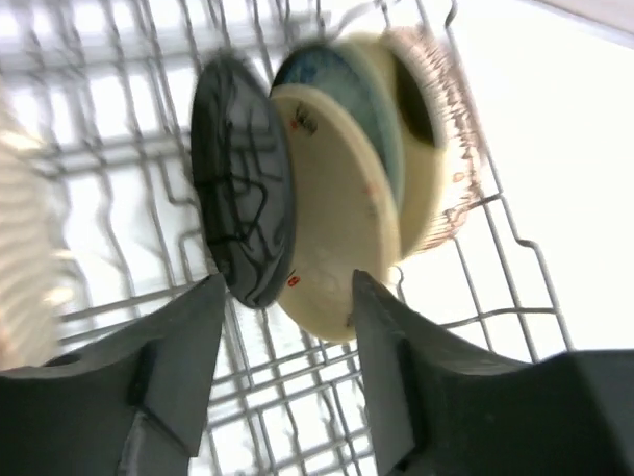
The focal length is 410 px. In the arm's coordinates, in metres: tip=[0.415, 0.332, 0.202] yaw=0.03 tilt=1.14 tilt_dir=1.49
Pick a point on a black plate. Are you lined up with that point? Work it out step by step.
Black plate: pixel (257, 273)
Spot straight below the gripper: (255, 303)
Error right in the picture ≈ -0.001 m
Error up in the picture ≈ 0.016 m
Picture right, in the arm's axes = (cos(yaw), sin(yaw)) = (cos(0.03), sin(0.03)) = (1.000, 0.030)
Picture up, in the arm's axes = (-sin(yaw), cos(yaw)) = (-0.030, 1.000)
Move = error right · picture right + error up · picture up = -0.001 · (1.000, 0.030) + 0.016 · (-0.030, 1.000) = (-0.001, 0.016) m
New position = tip + move = (0.415, 0.332) + (-0.001, 0.016) = (0.414, 0.348) m
Distance to move = √((-0.001)² + 0.016²) = 0.016 m
Lined up (within 0.02 m)? 0.016 < 0.02, so yes
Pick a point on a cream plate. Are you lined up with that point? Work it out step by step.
Cream plate: pixel (348, 221)
Spot straight below the gripper: (255, 303)
Error right in the picture ≈ 0.042 m
Error up in the picture ≈ 0.040 m
Picture right, in the arm's axes = (cos(yaw), sin(yaw)) = (cos(0.03), sin(0.03)) = (1.000, 0.030)
Picture up, in the arm's axes = (-sin(yaw), cos(yaw)) = (-0.030, 1.000)
Move = error right · picture right + error up · picture up = 0.042 · (1.000, 0.030) + 0.040 · (-0.030, 1.000) = (0.041, 0.041) m
New position = tip + move = (0.415, 0.332) + (0.041, 0.041) = (0.456, 0.373) m
Distance to move = √(0.041² + 0.041²) = 0.058 m
Lined up (within 0.02 m)? 0.058 ≥ 0.02, so no
